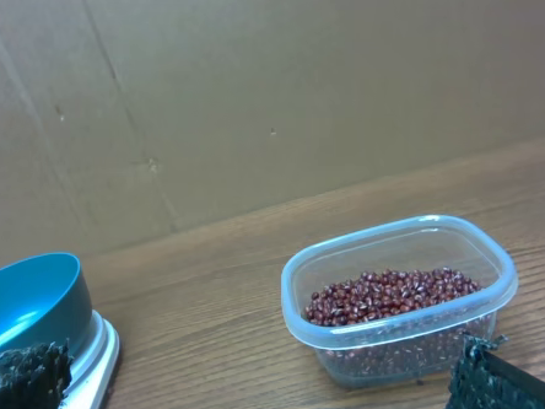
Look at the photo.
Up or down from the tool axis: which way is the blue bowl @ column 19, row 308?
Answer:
Down.
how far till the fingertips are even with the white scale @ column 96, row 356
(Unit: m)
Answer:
0.208 metres.
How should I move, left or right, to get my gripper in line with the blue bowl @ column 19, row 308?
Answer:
Left.
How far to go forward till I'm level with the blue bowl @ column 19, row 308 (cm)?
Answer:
27.4 centimetres.
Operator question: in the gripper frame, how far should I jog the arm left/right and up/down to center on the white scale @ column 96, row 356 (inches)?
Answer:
Left 6.1 inches; down 7.8 inches.
